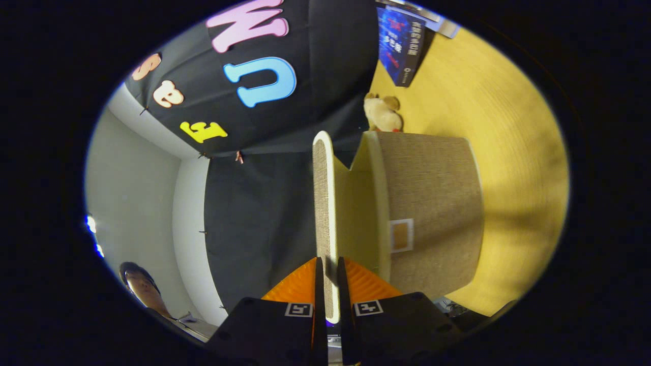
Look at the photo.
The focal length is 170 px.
Compute the depth of the point at (231, 283) in camera coordinates. (in centimetres) Reply in plain English.
The point at (231, 283) has a depth from the camera of 98.9 cm.
Locate a small plush toy and estimate the distance from the camera (centimetres). If something is missing from the image, reply 'none'.
(382, 115), 43.3 cm
distance the point at (224, 267) and the point at (198, 165)
(in centimetres) Reply in plain English.
The distance separating the point at (224, 267) and the point at (198, 165) is roughly 113.7 cm.
